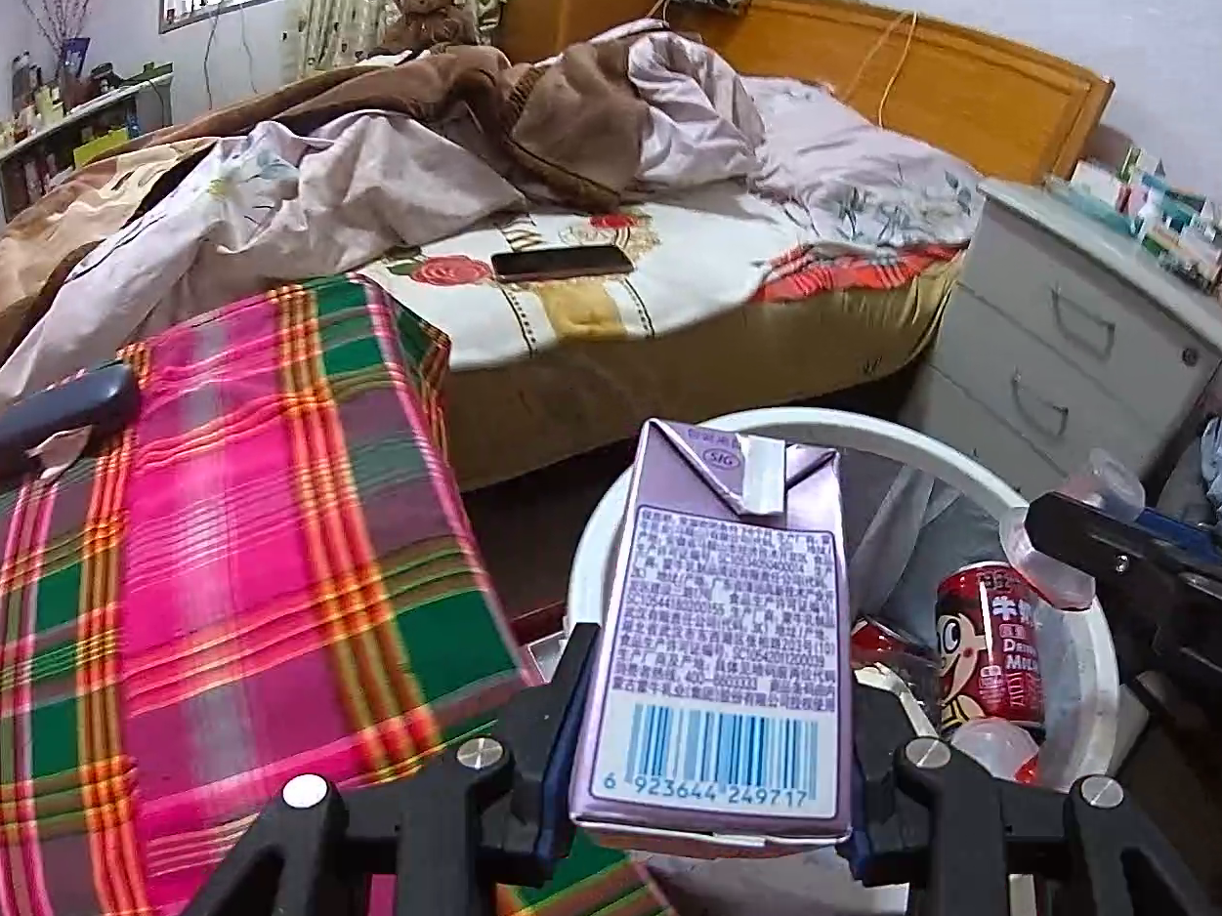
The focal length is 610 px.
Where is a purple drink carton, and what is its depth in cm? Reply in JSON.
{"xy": [717, 713], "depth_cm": 7.6}
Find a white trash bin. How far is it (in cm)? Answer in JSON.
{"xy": [787, 897], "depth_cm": 14.4}
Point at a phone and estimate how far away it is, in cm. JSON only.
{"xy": [598, 259], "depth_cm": 66.4}
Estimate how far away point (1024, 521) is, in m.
0.16
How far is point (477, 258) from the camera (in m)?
0.63
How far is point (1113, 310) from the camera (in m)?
0.58
